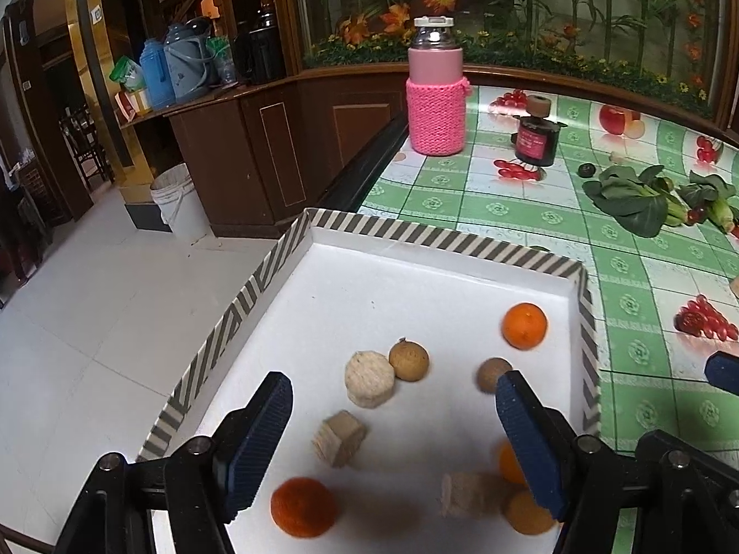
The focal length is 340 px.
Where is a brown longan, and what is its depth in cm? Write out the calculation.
Pixel: (408, 359)
Endpoints: (389, 354), (428, 368)
Apparent span = √((428 − 389)² + (368 − 354)²) = 41 px
Physical span ≈ 2.5 cm
Distance from the camera = focal length × physical span / apparent span = 340 × 2.5 / 41 = 20.7 cm
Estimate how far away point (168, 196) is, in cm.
142.4
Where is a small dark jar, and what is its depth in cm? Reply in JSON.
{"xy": [537, 138], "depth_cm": 37.7}
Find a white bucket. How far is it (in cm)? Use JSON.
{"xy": [177, 201], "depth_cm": 144.5}
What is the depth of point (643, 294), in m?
0.242
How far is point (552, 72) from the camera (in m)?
0.955
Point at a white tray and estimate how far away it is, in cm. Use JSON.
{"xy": [438, 240], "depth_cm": 25.0}
